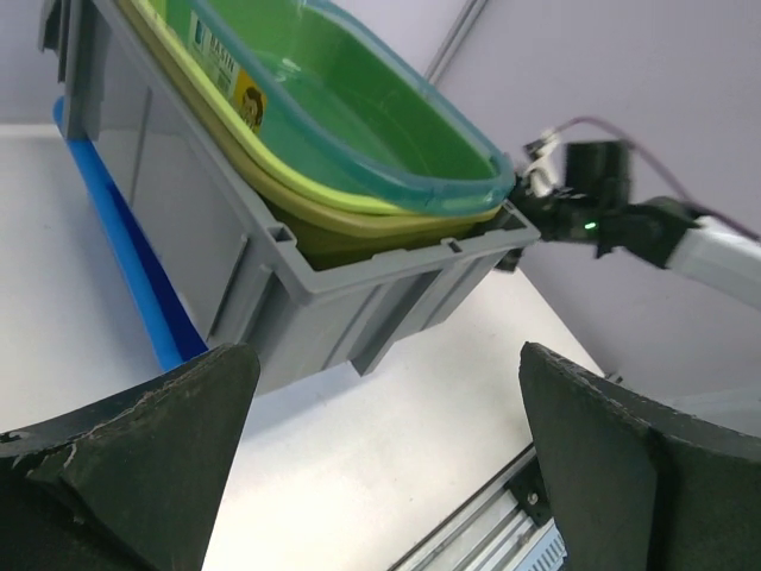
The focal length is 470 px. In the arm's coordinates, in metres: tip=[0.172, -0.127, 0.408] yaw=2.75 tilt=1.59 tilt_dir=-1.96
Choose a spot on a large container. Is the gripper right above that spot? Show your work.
Large container: pixel (239, 273)
Going straight down, the gripper lands at: (190, 562)
Offset right in the image: about -0.042 m (as if seen from straight overhead; perspective puts the point's pixel right of the landing spot)
Offset up in the image: about 0.110 m
Image right, in the arm's axes = (cos(yaw), sin(yaw)) = (cos(2.75), sin(2.75)) = (-0.924, 0.382)
Image up, in the arm's axes = (-sin(yaw), cos(yaw)) = (-0.382, -0.924)
Move = offset right * image right + offset up * image up = -0.042 * (-0.924, 0.382) + 0.110 * (-0.382, -0.924) = (-0.003, -0.118) m
New position = tip + move = (0.172, -0.127) + (-0.003, -0.118) = (0.169, -0.245) m
Length of the move = sqrt((-0.003)^2 + (-0.118)^2) = 0.118 m
Lined up (within 0.02 m)? 0.118 >= 0.02, so no
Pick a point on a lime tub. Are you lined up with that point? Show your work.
Lime tub: pixel (350, 119)
Going straight down, the gripper lands at: (190, 562)
Offset right in the image: about 0.031 m
Offset up in the image: about 0.417 m
Image right, in the arm's axes = (cos(yaw), sin(yaw)) = (cos(2.75), sin(2.75)) = (-0.924, 0.382)
Image up, in the arm's axes = (-sin(yaw), cos(yaw)) = (-0.382, -0.924)
Move = offset right * image right + offset up * image up = 0.031 * (-0.924, 0.382) + 0.417 * (-0.382, -0.924) = (-0.188, -0.373) m
New position = tip + move = (0.172, -0.127) + (-0.188, -0.373) = (-0.016, -0.500) m
Length of the move = sqrt((-0.188)^2 + (-0.373)^2) = 0.418 m
Lined up (within 0.02 m)? 0.418 >= 0.02, so no
